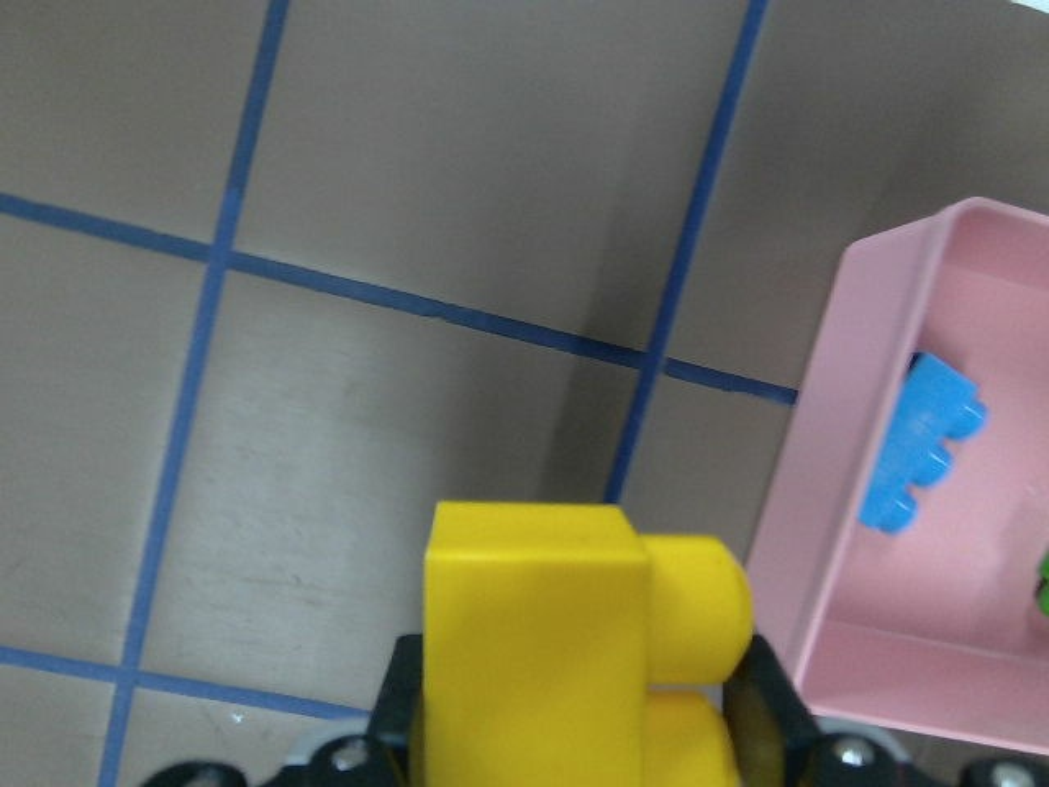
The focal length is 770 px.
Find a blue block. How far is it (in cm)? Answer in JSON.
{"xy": [938, 409], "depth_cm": 41.7}
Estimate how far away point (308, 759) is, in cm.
11.4
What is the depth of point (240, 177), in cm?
39.0
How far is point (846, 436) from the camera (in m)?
0.369
